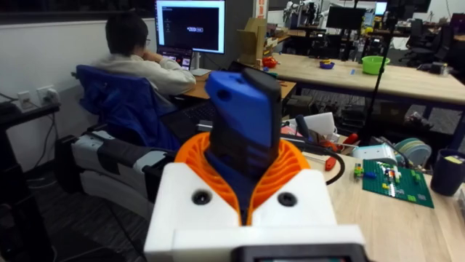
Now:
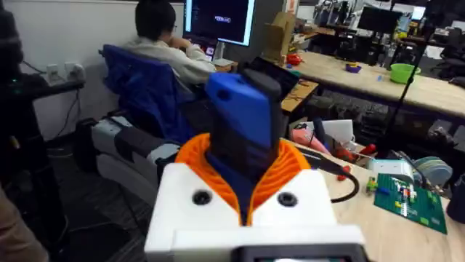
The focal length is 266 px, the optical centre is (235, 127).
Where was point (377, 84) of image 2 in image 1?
[351, 78]
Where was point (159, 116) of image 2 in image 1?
[141, 132]
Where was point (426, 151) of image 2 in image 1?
[405, 135]
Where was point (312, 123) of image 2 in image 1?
[294, 120]
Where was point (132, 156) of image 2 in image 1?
[118, 168]
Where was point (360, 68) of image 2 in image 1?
[333, 64]
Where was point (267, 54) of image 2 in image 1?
[243, 59]
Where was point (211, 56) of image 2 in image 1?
[188, 67]
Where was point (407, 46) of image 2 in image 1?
[375, 39]
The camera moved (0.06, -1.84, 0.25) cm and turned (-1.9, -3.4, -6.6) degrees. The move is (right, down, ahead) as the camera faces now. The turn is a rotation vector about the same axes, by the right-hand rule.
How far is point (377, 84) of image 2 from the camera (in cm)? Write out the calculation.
Same point in image 1: (351, 78)
Lens distortion: small
Corrected for the turn = (351, 78) rotated by (1.9, 3.4, 6.6) degrees = (377, 82)
Shift in y = 82 - 84 = -2 px, too small to triangulate
Estimated depth ≈ 210.5 cm
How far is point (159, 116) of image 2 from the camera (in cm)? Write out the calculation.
Same point in image 1: (141, 132)
Lens distortion: small
Corrected for the turn = (141, 132) rotated by (1.9, 3.4, 6.6) degrees = (159, 113)
Shift in y = 113 - 116 = -3 px, too small to triangulate
Estimated depth ≈ 145.0 cm
